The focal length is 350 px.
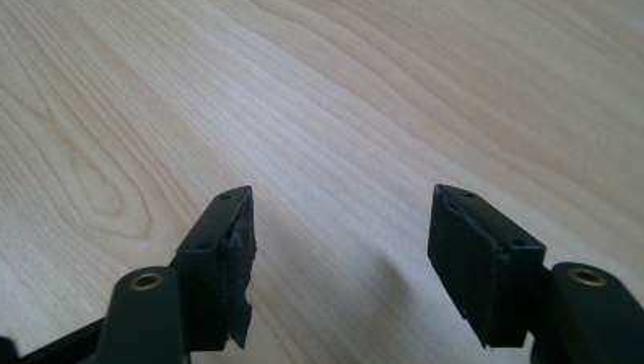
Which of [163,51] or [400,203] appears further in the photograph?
[163,51]

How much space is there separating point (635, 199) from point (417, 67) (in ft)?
0.335

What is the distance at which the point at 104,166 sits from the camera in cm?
13.3

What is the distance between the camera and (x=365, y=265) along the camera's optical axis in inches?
4.79

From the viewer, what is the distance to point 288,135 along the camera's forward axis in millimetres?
144

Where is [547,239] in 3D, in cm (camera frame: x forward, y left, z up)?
(13.0, -8.2, -2.1)

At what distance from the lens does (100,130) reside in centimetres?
14.0

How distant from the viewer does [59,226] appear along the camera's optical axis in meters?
0.121

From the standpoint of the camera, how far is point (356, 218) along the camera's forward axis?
13.0cm

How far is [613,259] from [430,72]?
0.103 meters

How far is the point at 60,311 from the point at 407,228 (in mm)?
119

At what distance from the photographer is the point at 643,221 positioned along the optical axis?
0.136 metres

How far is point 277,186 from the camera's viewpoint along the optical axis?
13.3cm

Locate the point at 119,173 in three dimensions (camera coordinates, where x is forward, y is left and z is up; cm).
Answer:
(13.2, 7.7, 0.3)

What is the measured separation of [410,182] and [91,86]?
140 millimetres

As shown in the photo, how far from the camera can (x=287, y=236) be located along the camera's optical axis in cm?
12.5

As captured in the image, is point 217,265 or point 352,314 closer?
point 217,265

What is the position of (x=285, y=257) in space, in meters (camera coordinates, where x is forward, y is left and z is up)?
(0.121, 0.013, -0.026)

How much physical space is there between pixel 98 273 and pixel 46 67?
10.1 centimetres

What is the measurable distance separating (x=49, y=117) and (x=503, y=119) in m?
0.191

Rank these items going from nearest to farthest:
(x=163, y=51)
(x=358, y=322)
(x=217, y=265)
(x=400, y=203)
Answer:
(x=217, y=265) → (x=358, y=322) → (x=400, y=203) → (x=163, y=51)

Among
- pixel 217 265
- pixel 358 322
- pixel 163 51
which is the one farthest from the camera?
pixel 163 51

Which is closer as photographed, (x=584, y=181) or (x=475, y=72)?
(x=584, y=181)
